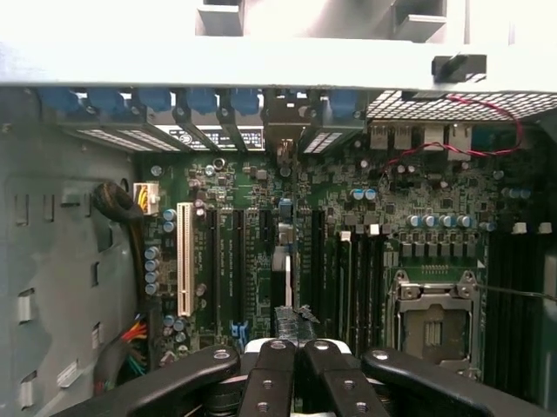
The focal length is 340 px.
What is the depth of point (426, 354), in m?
0.27
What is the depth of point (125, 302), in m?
0.25
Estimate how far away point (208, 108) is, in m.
0.15
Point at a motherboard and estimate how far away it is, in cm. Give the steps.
Position in the image: (366, 234)
Opposite edges: (145, 241), (488, 255)
Size in pixels = sqrt((488 - 145)**2 + (255 - 241)**2) = 343 px
True size ~ 27.4 cm
Distance from the camera = focal length * true size / size in pixels = 340 * 27.4 / 343 = 27.2 cm
